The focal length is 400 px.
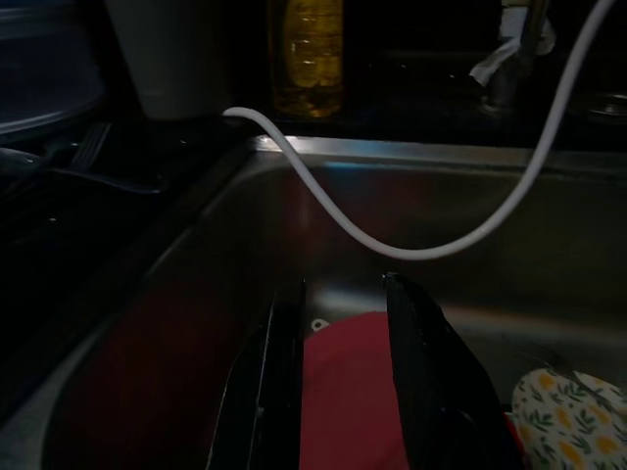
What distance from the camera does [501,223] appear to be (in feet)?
1.220

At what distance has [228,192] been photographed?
0.365 metres

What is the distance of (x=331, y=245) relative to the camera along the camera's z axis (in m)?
0.435

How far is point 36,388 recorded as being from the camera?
0.190m

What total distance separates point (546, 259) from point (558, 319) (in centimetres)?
8.0

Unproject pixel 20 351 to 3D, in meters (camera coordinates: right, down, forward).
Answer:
(-0.142, 0.061, 0.190)

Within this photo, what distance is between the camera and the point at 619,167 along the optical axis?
35.2 cm

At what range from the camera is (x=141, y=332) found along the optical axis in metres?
0.255

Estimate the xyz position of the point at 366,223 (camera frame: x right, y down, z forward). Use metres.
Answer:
(0.058, -0.003, 0.424)

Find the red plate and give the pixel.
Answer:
[348,393]

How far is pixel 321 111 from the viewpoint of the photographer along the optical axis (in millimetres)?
431

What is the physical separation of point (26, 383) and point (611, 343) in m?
0.502

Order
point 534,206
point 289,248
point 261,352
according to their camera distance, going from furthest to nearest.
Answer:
point 289,248
point 534,206
point 261,352

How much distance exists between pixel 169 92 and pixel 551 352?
1.585 ft

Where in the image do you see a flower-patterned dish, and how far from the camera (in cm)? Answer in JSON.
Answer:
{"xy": [563, 422], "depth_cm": 33.6}

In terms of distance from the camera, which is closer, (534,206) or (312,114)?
(534,206)

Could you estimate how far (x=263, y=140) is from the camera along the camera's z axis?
1.404 ft

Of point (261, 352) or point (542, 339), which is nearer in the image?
point (261, 352)

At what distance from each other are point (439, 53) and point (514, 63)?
0.112m
